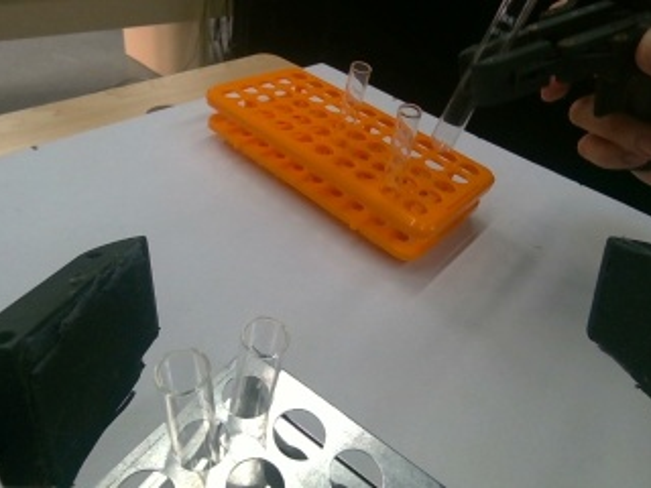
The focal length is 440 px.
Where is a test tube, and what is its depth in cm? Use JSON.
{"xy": [255, 367], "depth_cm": 13.8}
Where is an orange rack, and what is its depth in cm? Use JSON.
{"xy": [279, 118], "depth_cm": 38.1}
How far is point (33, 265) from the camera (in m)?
0.279
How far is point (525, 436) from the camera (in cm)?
25.0
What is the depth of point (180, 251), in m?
0.311
